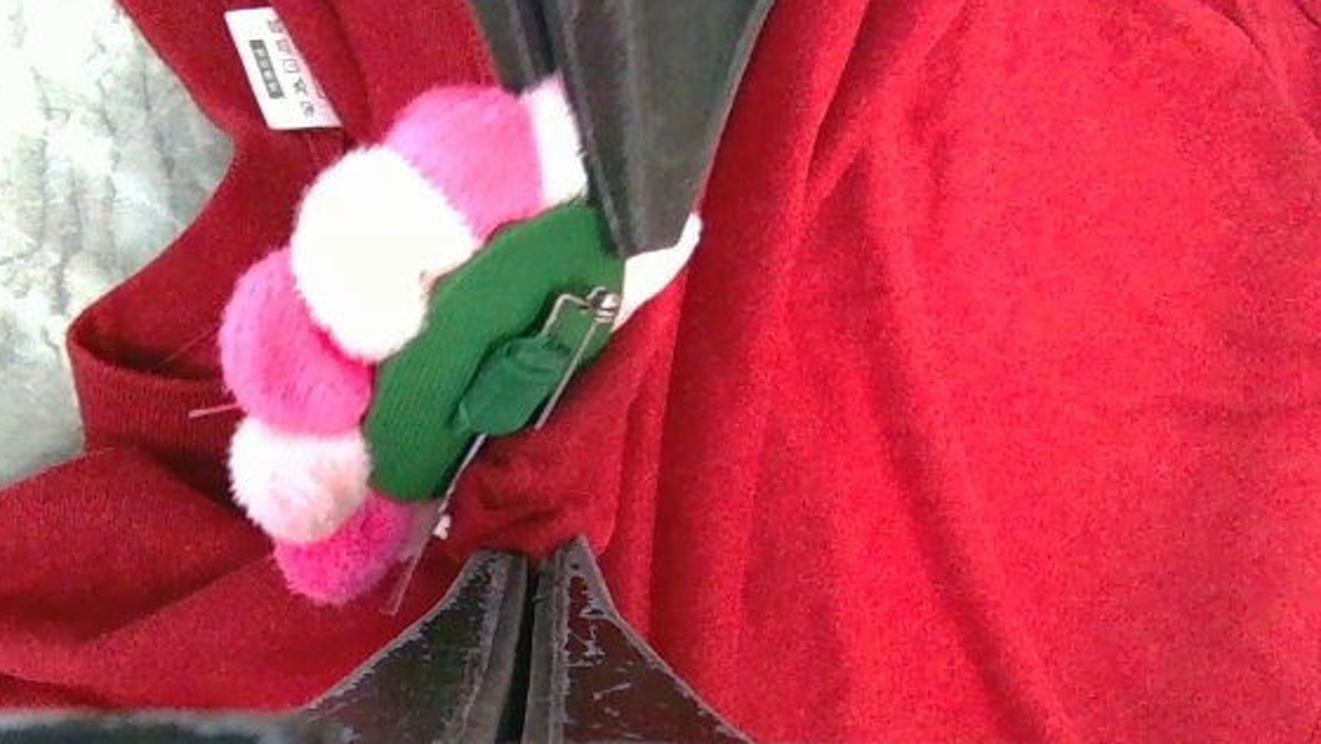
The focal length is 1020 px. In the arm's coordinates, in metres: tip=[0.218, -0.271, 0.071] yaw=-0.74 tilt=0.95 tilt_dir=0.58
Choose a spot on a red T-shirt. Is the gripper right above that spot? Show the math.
Red T-shirt: pixel (1034, 460)
Spot straight below the gripper: (463, 520)
Gap right in the image ≈ 0.142 m
Gap up in the image ≈ 0.012 m
Image right, in the arm's axes = (cos(yaw), sin(yaw)) = (cos(-0.74), sin(-0.74)) = (0.738, -0.674)
Image up, in the arm's axes = (-sin(yaw), cos(yaw)) = (0.674, 0.738)
Move = gap right * image right + gap up * image up = 0.142 * (0.738, -0.674) + 0.012 * (0.674, 0.738) = (0.113, -0.087) m
New position = tip + move = (0.218, -0.271) + (0.113, -0.087) = (0.331, -0.358) m
Length of the move = sqrt(0.113^2 + (-0.087)^2) = 0.143 m
Lined up (within 0.02 m)? 0.143 >= 0.02, so no
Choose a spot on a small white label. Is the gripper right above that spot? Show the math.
Small white label: pixel (293, 104)
Spot straight below the gripper: (463, 520)
Gap right in the image ≈ -0.035 m
Gap up in the image ≈ 0.074 m
Image right, in the arm's axes = (cos(yaw), sin(yaw)) = (cos(-0.74), sin(-0.74)) = (0.738, -0.674)
Image up, in the arm's axes = (-sin(yaw), cos(yaw)) = (0.674, 0.738)
Move = gap right * image right + gap up * image up = -0.035 * (0.738, -0.674) + 0.074 * (0.674, 0.738) = (0.024, 0.078) m
New position = tip + move = (0.218, -0.271) + (0.024, 0.078) = (0.242, -0.193) m
Length of the move = sqrt(0.024^2 + 0.078^2) = 0.082 m
Lined up (within 0.02 m)? 0.082 >= 0.02, so no
